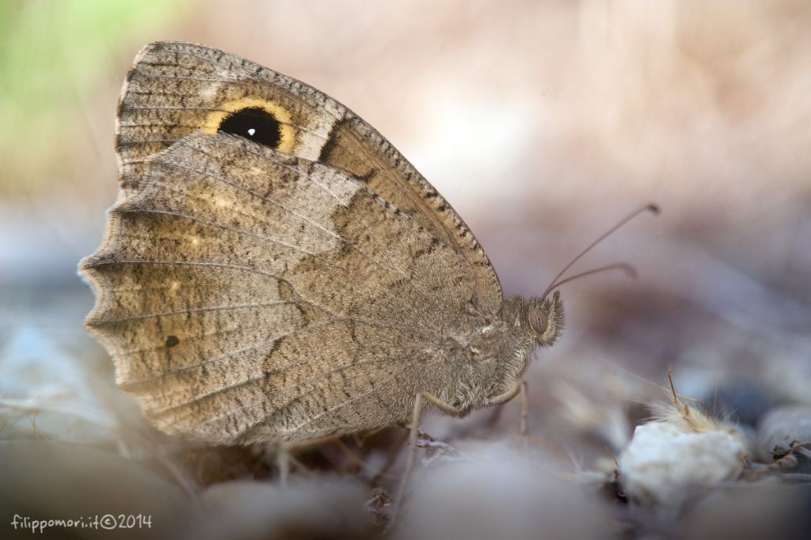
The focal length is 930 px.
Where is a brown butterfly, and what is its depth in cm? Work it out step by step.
Location: (288, 266)
Opposite edges: (116, 146), (508, 399)
Span in the image = √((508 - 116)² + (399 - 146)²) = 467 px
Physical span ≈ 3.2 cm
Distance = focal length × physical span / span in the image = 930 × 3.2 / 467 = 6.4 cm
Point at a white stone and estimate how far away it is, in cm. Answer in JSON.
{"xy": [676, 462], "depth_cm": 5.3}
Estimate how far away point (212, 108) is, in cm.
6.4
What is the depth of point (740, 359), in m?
0.073
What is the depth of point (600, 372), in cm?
7.6
